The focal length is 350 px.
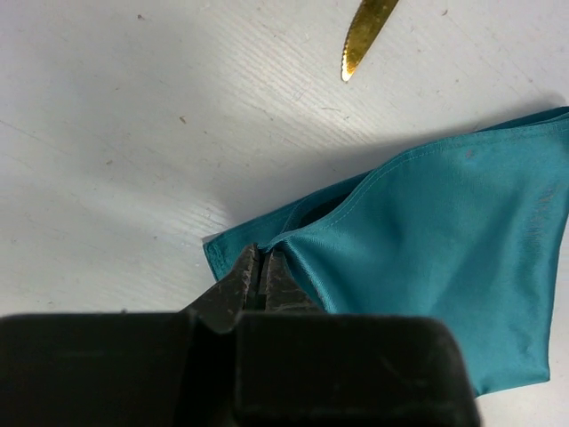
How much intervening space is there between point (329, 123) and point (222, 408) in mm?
159

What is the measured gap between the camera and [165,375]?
0.115 feet

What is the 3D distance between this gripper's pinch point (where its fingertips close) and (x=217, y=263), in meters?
0.065

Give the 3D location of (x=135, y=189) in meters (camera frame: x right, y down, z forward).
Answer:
(-0.075, -0.015, 0.184)

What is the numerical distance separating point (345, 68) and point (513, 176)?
0.431 feet

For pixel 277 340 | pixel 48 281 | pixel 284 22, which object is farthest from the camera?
pixel 48 281

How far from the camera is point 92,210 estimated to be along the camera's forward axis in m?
0.184

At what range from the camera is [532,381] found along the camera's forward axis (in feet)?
0.995

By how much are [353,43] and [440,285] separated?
0.167 metres

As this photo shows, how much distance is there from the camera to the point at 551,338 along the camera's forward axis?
0.306 metres

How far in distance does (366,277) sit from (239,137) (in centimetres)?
11.3

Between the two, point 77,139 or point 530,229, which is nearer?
point 77,139

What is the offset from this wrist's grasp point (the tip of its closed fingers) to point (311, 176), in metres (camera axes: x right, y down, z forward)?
(0.025, -0.040, 0.052)

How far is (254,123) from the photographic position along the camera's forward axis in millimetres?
183

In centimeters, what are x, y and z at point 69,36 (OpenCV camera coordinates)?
(-9.2, -7.9, 15.2)

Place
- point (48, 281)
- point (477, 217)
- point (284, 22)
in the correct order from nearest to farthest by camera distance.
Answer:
point (284, 22) < point (48, 281) < point (477, 217)

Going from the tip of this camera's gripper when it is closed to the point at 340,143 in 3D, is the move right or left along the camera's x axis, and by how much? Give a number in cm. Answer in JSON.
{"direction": "right", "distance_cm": 4.0}

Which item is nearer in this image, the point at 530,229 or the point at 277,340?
the point at 277,340

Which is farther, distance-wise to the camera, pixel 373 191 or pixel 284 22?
pixel 373 191

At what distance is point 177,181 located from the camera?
18.7cm

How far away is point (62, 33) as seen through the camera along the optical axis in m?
0.151

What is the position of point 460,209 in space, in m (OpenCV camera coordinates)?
(0.117, -0.005, 0.222)

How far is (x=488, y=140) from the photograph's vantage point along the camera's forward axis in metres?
0.207

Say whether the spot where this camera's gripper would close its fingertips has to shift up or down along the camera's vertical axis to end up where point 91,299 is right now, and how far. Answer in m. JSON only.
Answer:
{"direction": "down", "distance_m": 0.032}

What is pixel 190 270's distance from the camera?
210 mm

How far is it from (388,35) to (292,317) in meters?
0.186

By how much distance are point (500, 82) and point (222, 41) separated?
0.525 feet
